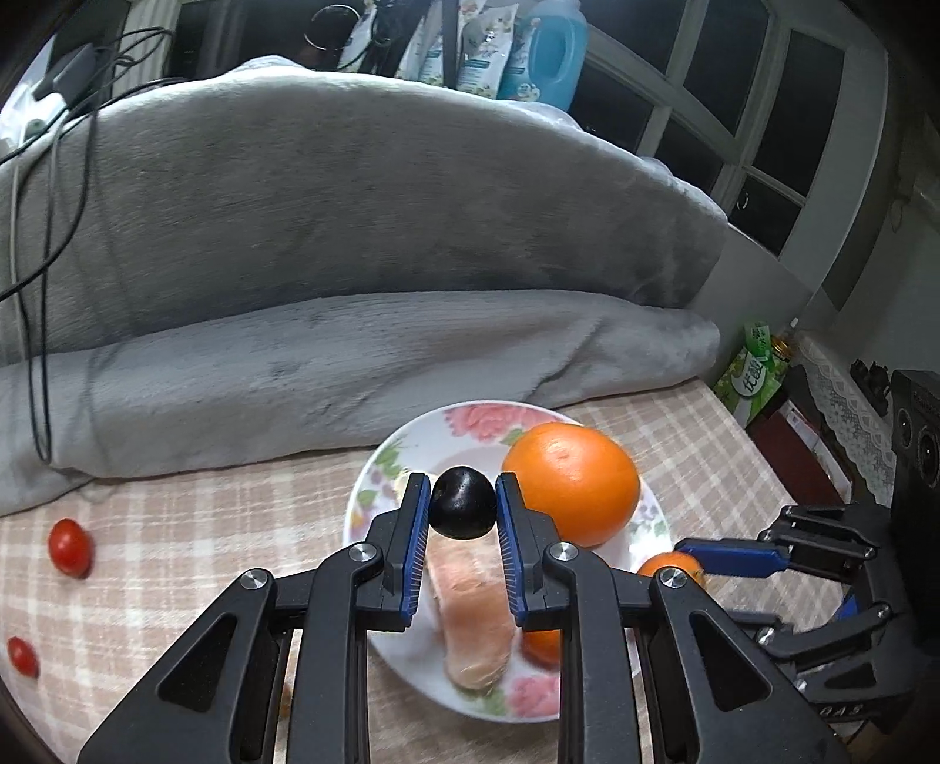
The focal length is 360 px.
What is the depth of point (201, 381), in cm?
14.7
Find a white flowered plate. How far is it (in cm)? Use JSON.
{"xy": [474, 434], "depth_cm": 21.4}
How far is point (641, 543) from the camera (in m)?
0.182
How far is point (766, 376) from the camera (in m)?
0.528
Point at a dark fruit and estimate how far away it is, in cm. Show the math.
Position in the image: (462, 510)
Endpoints: (462, 466), (462, 539)
Span in the image = 539 − 466 = 73 px
Physical span ≈ 2.4 cm
Depth = focal length × physical span / span in the image = 360 × 2.4 / 73 = 11.8 cm
